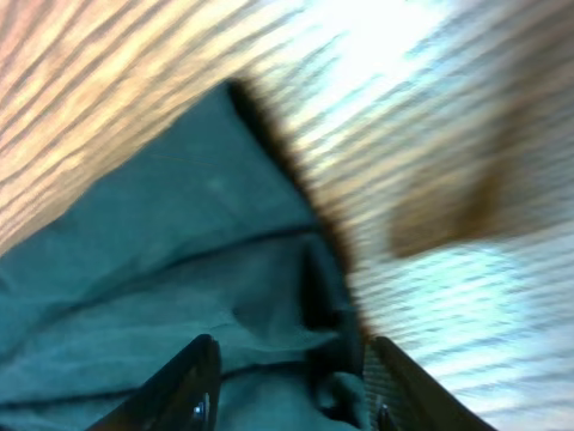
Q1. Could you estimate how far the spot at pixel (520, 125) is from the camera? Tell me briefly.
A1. Somewhere near 3.2 in.

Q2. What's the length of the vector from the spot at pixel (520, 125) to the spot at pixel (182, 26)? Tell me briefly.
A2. Straight line: 3.4 in.

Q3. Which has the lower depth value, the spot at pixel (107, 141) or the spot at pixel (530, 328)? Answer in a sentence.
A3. The spot at pixel (530, 328) is closer.

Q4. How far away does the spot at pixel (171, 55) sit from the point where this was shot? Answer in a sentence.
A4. The depth is 4.2 in.

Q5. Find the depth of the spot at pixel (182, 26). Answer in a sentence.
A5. It's 4.0 in away.

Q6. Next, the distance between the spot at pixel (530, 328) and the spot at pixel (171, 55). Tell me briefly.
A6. About 4.9 in.

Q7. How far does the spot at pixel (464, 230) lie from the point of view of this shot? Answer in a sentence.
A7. That's 3.9 in.

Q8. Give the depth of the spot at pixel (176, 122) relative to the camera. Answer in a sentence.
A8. Its depth is about 4.4 in.

